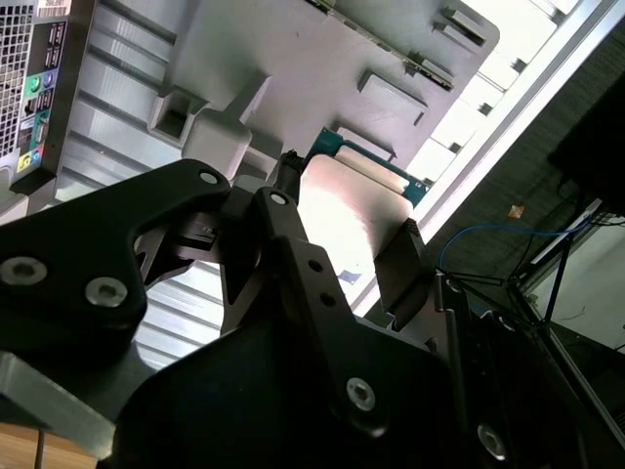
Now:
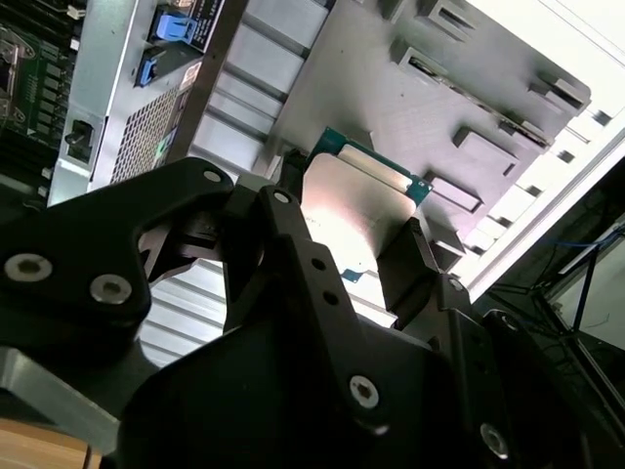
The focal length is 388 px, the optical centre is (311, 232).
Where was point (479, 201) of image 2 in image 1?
[392, 156]
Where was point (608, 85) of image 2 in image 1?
[519, 26]
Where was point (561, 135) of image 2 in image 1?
[473, 82]
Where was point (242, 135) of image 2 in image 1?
[132, 80]
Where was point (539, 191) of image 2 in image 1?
[459, 148]
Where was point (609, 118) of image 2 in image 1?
[525, 65]
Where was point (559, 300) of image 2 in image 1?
[534, 292]
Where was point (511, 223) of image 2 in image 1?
[433, 183]
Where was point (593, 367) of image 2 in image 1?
[563, 358]
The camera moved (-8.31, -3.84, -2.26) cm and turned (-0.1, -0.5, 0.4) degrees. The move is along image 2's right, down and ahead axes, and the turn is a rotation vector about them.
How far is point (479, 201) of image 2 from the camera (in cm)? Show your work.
Same point in image 1: (392, 156)
Lens distortion: small
Corrected for the turn = (392, 156) rotated by (0.1, 0.5, -0.4) degrees = (395, 155)
Disparity in x = 395 - 479 = -84 px
Pixels from centre = 395 - 311 = 84 px
Depth = (focal length × move right - pixels from centre × move ahead) / disparity = (388 × (-8.31) - 84 × (-2.26)) / (-84) = (-3224.28 - (-189.84)) / (-84) = -3034.44 / (-84) = 36.1 cm
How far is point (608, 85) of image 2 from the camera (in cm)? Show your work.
Same point in image 1: (519, 26)
Lens distortion: small
Corrected for the turn = (519, 26) rotated by (0.1, 0.5, -0.4) degrees = (522, 23)
Disparity in x = 522 - 608 = -86 px
Pixels from centre = 522 - 311 = 211 px
Depth = (focal length × move right - pixels from centre × move ahead) / disparity = (388 × (-8.31) - 211 × (-2.26)) / (-86) = (-3224.28 - (-476.86)) / (-86) = -2747.42 / (-86) = 31.9 cm
